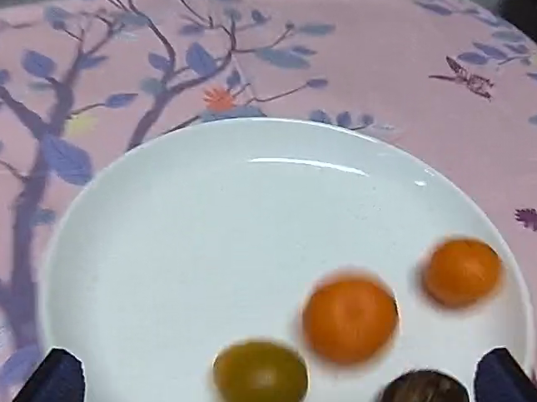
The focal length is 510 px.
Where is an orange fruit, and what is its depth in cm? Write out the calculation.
Pixel: (347, 314)
Edge pixels: (302, 320), (396, 320)
Apparent size = 396 - 302 = 94 px
Physical size ~ 4.4 cm
Distance from the camera = focal length * physical size / apparent size = 510 * 4.4 / 94 = 23.9 cm
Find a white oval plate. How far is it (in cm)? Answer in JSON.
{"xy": [199, 245], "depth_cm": 29.1}
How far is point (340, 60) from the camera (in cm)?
47.2
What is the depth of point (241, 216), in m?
0.309
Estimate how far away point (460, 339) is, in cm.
26.6
